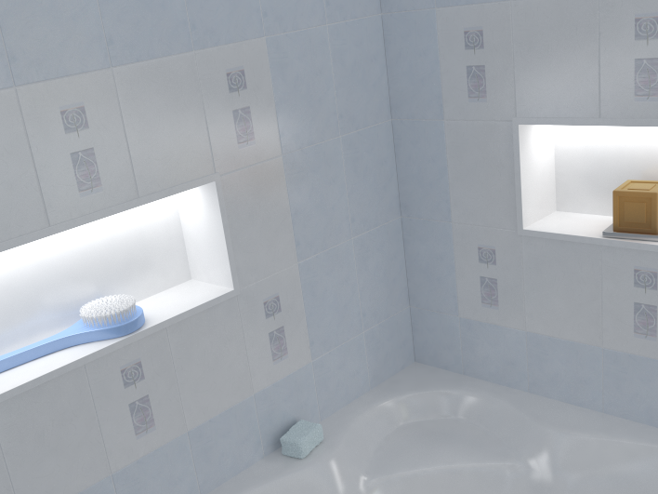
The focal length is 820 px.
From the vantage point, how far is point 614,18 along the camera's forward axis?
216cm

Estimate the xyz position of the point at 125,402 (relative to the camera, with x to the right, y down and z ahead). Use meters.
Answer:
(-0.53, 0.40, 2.11)

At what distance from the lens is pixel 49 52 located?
1854mm

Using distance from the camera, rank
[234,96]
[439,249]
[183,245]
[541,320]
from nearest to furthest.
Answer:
1. [234,96]
2. [183,245]
3. [541,320]
4. [439,249]

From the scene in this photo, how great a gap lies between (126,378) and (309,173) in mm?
828

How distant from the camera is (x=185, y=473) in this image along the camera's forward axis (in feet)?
7.49

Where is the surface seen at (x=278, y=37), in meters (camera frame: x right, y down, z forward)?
(-0.14, -0.59, 2.35)

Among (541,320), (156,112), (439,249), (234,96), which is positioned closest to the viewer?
(156,112)

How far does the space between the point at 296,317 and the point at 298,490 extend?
0.52 meters

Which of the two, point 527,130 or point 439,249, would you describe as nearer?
point 527,130

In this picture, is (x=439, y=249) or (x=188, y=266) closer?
(x=188, y=266)

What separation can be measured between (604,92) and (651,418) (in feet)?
3.11

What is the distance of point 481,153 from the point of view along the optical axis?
255 centimetres

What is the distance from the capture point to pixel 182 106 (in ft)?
7.01

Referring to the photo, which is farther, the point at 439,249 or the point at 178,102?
the point at 439,249

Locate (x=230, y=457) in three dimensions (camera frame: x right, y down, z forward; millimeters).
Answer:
(-290, 622, 2404)

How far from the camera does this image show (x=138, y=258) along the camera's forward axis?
2.32 meters

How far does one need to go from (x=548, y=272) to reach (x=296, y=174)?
812 millimetres

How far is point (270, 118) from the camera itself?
7.75 feet

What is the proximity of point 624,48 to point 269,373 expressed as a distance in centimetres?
132

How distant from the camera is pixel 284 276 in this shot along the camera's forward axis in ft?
8.13

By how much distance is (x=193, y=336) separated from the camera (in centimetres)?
225

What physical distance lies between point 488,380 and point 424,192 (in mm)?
673
